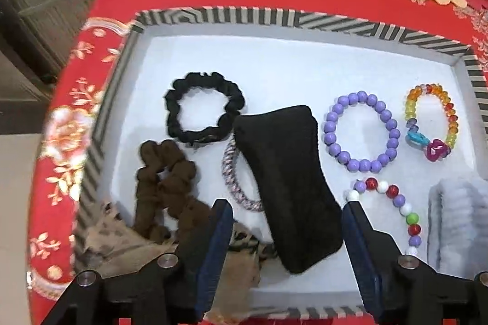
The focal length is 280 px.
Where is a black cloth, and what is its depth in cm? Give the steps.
Position in the image: (278, 142)
Opposite edges: (271, 112), (312, 265)
Span in the image = sqrt((312 - 271)^2 + (265 - 112)^2) = 158 px
True span: about 10.0 cm
Distance from the camera = focal length * true span / span in the image = 280 * 10.0 / 158 = 17.7 cm
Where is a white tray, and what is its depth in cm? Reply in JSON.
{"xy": [280, 65], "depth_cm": 24.3}
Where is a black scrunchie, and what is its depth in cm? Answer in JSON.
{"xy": [193, 80], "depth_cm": 21.8}
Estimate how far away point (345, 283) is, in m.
0.181
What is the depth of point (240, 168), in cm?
20.6
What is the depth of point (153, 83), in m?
0.228
